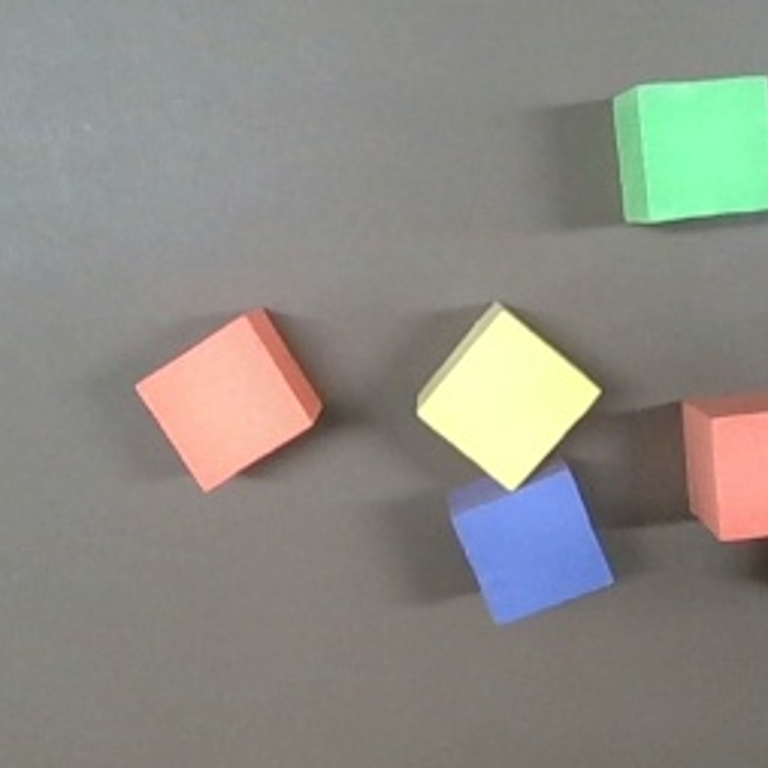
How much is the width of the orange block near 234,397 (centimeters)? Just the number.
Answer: 6.7
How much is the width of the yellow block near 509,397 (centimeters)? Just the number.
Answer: 6.3
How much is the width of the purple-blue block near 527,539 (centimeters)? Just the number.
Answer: 6.0
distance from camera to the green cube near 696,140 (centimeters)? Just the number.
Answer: 52.1
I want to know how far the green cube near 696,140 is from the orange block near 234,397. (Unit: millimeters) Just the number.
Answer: 239
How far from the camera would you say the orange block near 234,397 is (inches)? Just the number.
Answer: 21.3
